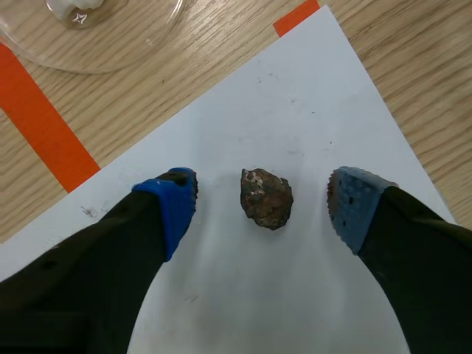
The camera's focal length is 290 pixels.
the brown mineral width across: 0.022 m
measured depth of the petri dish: 0.119 m
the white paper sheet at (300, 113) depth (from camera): 0.121 m
